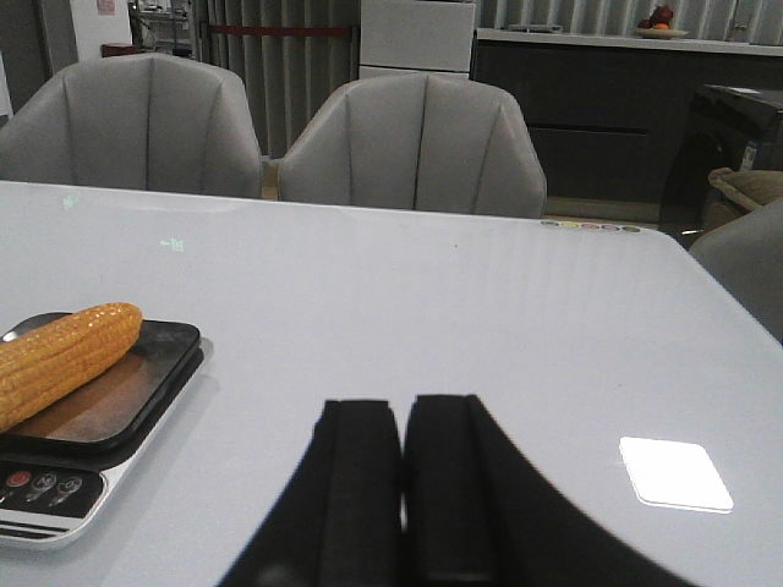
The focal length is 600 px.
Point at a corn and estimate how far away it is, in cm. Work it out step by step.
Position in the image: (53, 360)
Edges: (45, 326), (78, 386)
Size in pixels = sqrt((78 - 45)^2 + (386 - 326)^2) = 68 px
Actual size: about 4.2 cm
Depth = focal length * actual size / size in pixels = 600 * 4.2 / 68 = 37.1 cm
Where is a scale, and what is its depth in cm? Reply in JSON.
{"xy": [71, 453], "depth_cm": 33.9}
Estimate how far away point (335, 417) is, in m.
0.117
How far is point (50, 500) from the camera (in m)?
0.314
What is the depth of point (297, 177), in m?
1.077
